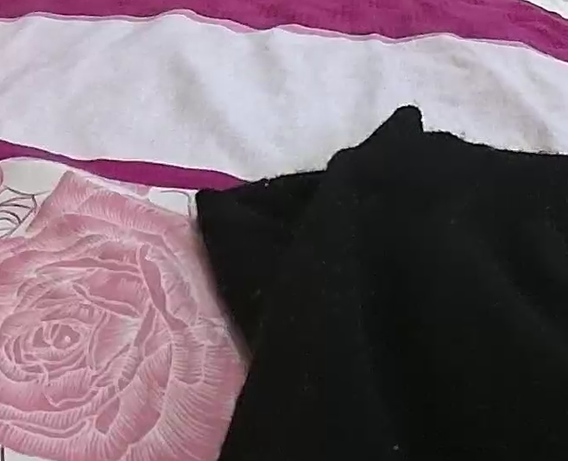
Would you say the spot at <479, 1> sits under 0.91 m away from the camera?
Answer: Yes
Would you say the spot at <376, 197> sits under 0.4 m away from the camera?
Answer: Yes
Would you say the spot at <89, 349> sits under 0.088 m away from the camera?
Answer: No
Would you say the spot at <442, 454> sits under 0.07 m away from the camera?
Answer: No
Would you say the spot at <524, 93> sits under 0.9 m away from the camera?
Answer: Yes
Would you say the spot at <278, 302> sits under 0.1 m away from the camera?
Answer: No
